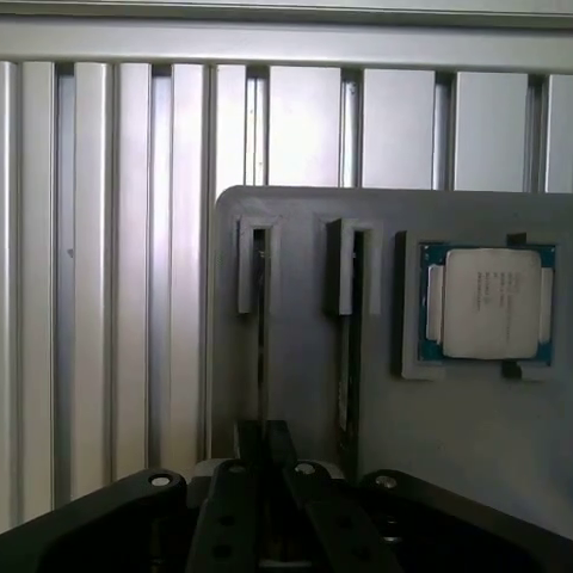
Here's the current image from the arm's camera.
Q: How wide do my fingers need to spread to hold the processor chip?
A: ~50 mm.
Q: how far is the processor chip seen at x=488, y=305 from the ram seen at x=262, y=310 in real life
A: ~86 mm.
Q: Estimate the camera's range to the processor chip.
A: ~178 mm.
